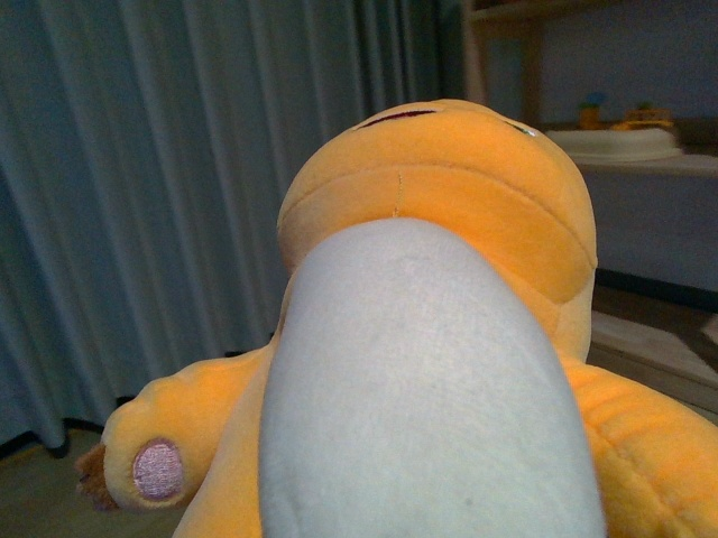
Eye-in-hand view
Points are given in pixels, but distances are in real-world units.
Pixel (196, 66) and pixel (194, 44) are 0.05m apart.
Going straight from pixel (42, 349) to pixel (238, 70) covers 0.82m.
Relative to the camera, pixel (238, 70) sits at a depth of 1.10m.
